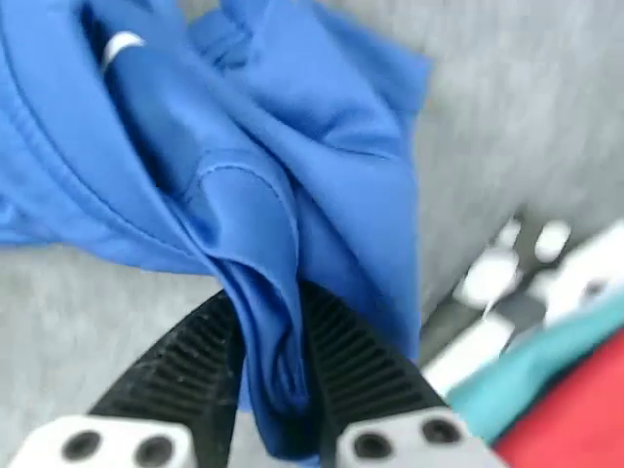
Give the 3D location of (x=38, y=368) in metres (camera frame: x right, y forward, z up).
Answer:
(-0.130, 0.216, -0.068)

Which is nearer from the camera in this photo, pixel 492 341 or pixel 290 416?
pixel 290 416

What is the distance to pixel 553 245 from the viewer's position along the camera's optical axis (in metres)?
0.178

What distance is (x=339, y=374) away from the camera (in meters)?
0.094

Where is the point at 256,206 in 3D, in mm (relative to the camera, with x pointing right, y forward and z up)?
(-13, 122, 6)

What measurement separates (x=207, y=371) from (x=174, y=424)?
0.018m

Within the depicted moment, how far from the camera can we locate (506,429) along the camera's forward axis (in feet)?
0.530

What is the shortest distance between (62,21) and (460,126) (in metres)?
0.132

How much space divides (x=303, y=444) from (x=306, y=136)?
0.093 metres

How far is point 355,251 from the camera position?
0.457 feet

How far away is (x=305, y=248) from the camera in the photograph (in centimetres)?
14.0

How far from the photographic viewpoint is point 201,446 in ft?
0.260

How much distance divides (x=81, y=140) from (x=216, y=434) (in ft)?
0.293

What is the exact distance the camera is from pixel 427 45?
0.155 meters

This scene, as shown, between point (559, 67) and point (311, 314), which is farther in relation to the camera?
point (559, 67)

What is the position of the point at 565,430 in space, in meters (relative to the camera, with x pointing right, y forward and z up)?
(0.092, 0.157, -0.071)

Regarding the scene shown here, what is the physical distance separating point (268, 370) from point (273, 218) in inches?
1.67

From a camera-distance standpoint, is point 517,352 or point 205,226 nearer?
point 205,226

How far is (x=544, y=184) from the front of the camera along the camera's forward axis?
173mm

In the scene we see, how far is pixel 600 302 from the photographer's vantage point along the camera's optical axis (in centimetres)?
16.7

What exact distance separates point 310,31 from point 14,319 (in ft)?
0.600
